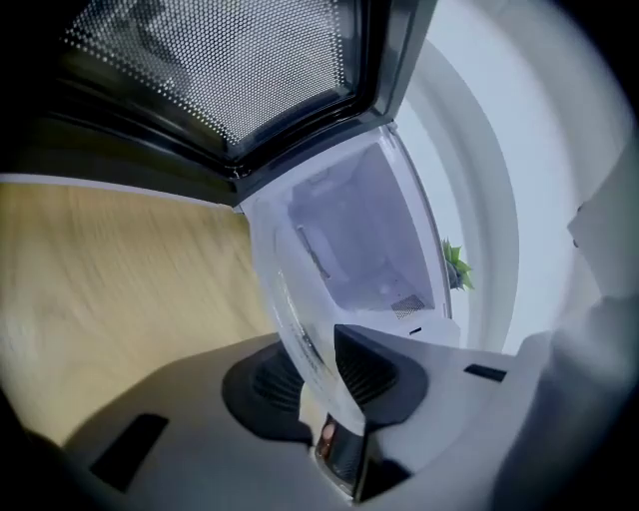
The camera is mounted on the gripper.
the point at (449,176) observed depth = 42 cm
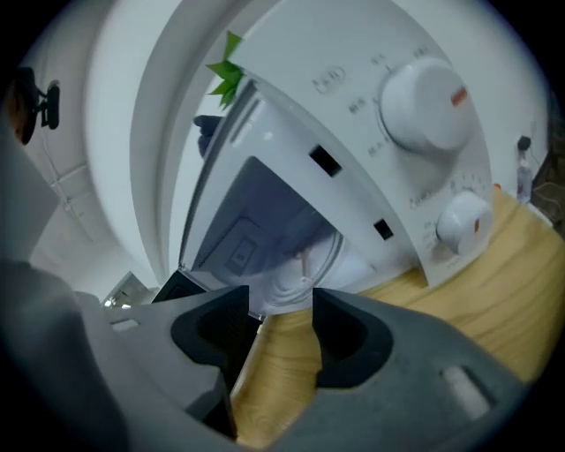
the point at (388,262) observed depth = 12 cm
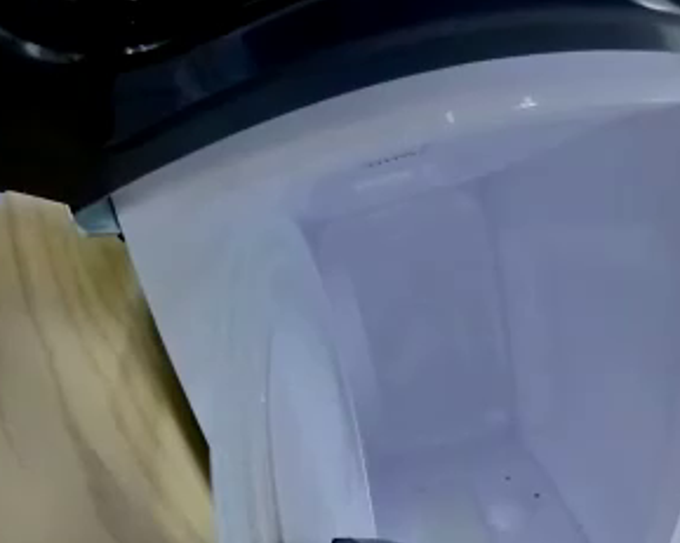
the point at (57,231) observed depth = 10 cm
